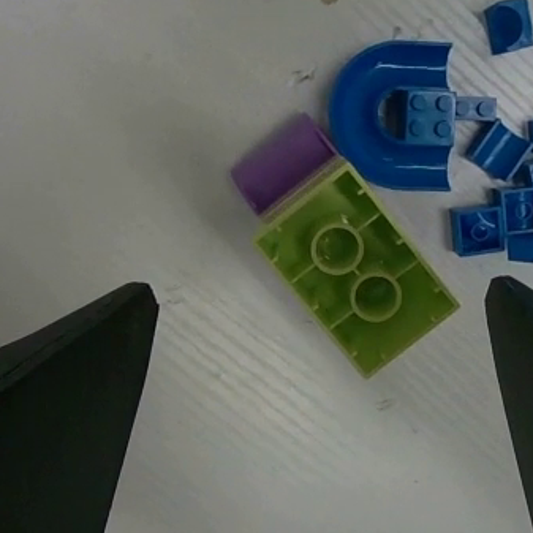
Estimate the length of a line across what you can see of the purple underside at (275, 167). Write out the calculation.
Physical size ~ 3.2 cm
Edges: (242, 194), (322, 129)
Size in pixels = sqrt((322 - 242)**2 + (194 - 129)**2) = 103 px
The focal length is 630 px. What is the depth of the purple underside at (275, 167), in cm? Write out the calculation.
Depth = focal length * physical size / size in pixels = 630 * 3.2 / 103 = 19.6 cm
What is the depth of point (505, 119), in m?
0.22
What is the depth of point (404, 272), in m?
0.16
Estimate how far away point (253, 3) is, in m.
0.20
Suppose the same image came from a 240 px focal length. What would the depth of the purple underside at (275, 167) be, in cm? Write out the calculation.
Depth = focal length * physical size / size in pixels = 240 * 3.2 / 103 = 7.5 cm
